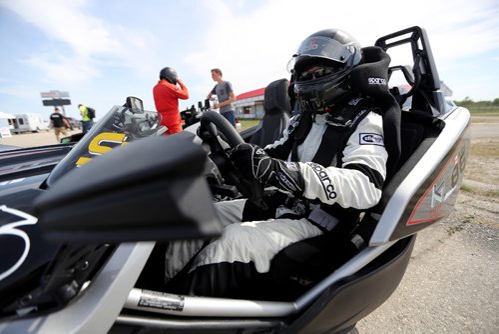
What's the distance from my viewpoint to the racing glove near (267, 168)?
36 inches
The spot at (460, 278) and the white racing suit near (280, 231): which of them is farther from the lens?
the spot at (460, 278)
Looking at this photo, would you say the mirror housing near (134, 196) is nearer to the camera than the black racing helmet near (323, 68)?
yes
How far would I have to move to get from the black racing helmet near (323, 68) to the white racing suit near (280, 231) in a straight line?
25 inches
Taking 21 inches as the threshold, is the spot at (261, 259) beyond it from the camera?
yes
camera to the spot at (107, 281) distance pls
24 inches
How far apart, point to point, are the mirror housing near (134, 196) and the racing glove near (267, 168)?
22 inches
